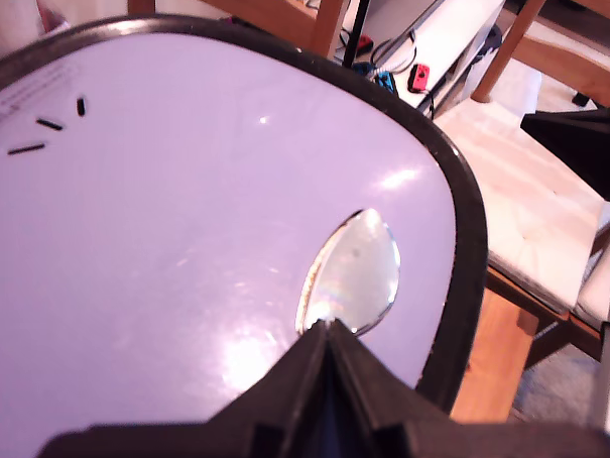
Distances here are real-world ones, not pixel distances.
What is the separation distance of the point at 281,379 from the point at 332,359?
0.072 ft

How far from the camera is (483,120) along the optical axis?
0.90 metres

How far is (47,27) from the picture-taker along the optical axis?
1.300ft

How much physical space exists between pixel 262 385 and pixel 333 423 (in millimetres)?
30

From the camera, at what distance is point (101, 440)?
57 millimetres

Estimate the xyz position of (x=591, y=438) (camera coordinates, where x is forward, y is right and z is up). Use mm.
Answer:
(54, 34, -25)

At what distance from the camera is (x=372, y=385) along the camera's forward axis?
0.09 m

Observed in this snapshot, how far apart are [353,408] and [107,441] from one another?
0.05m

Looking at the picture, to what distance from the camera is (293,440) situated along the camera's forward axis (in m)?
0.08

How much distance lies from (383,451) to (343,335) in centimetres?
5.2

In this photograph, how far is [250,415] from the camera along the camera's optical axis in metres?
0.08

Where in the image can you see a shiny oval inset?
(351, 273)

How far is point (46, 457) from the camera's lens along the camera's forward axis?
0.180 ft

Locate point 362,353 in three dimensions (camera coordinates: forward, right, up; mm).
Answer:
(107, 13, -29)

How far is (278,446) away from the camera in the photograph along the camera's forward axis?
0.07m
